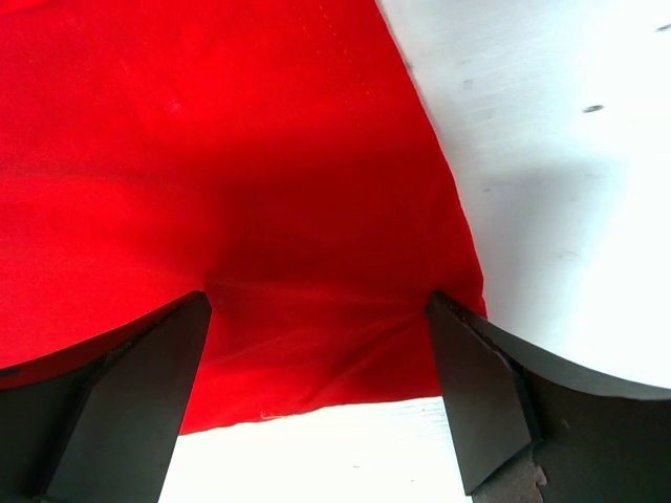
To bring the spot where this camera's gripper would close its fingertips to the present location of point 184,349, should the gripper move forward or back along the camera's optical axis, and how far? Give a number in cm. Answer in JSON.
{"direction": "back", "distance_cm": 2.4}

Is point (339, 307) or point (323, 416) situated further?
point (323, 416)

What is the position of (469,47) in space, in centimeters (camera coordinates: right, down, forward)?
(3.4, -5.4, 10.4)

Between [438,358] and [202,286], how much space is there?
0.286ft

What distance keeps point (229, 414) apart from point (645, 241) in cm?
17.8

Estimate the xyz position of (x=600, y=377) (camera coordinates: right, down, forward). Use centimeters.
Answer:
(5.0, 2.3, 7.6)

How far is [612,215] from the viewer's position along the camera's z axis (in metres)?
0.13

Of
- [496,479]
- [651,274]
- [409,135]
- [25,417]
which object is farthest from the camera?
[651,274]

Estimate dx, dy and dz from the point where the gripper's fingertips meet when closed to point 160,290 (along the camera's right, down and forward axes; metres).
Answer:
(-0.059, -0.004, 0.003)

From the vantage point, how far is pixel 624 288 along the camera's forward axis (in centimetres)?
14.2

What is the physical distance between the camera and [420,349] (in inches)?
6.26

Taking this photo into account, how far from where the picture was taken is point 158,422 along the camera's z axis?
108mm

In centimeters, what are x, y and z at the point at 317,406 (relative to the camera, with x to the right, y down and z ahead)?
(-0.8, 6.6, 18.2)

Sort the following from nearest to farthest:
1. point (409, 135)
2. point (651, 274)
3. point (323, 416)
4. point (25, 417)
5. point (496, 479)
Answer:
point (25, 417) → point (496, 479) → point (409, 135) → point (651, 274) → point (323, 416)

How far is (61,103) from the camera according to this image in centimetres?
11.6

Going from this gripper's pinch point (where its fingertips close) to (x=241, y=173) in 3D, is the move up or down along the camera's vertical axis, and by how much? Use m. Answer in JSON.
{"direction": "up", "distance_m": 0.042}

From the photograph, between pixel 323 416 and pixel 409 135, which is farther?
pixel 323 416

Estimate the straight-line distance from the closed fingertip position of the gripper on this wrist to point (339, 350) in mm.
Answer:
25

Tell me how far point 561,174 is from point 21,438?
139mm

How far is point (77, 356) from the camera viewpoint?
0.09 meters

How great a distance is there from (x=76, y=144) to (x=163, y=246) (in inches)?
1.59

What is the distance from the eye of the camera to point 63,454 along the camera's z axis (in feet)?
0.23

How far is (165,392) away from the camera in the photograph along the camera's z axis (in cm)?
11.2

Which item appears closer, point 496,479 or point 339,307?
point 496,479

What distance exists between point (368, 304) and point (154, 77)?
0.10 m

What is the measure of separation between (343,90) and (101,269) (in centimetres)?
10.8

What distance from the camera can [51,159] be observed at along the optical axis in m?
0.13
